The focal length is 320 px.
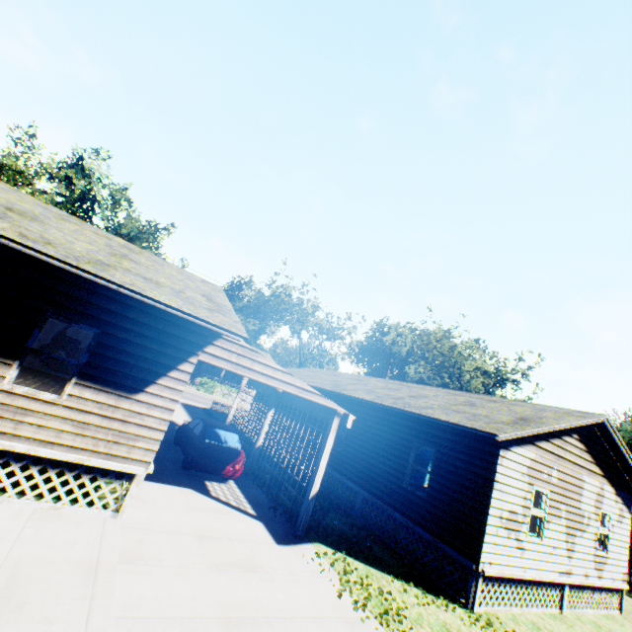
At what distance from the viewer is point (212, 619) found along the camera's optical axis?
16.4 feet

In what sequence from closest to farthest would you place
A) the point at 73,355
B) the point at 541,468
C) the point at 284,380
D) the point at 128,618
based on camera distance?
the point at 128,618 → the point at 284,380 → the point at 541,468 → the point at 73,355

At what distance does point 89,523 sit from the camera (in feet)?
20.6

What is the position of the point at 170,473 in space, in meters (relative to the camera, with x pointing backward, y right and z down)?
(-10.34, -4.77, 5.16)

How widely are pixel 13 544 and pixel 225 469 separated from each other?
250 inches

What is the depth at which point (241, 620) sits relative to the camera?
5.19m

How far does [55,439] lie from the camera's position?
6340 millimetres

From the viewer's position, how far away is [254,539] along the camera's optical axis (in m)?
8.00

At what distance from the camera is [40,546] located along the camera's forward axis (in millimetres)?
5234

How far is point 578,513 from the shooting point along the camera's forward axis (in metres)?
11.3

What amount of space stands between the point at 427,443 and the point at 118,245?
12.4 metres

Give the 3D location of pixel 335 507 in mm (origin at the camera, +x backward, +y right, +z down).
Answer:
(-13117, 799, 7932)

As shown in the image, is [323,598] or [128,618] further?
[323,598]

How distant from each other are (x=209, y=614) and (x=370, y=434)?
959cm

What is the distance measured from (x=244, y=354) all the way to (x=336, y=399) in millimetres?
9662

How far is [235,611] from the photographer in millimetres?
5336

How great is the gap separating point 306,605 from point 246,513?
3708 millimetres

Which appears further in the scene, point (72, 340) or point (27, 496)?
point (72, 340)

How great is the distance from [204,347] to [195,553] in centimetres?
436

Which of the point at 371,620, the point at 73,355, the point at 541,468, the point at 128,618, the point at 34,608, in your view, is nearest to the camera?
the point at 34,608

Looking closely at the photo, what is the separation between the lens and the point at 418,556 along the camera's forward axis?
32.9 feet

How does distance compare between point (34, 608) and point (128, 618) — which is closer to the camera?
point (34, 608)

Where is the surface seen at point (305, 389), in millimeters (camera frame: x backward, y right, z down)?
(-9164, -301, 2134)
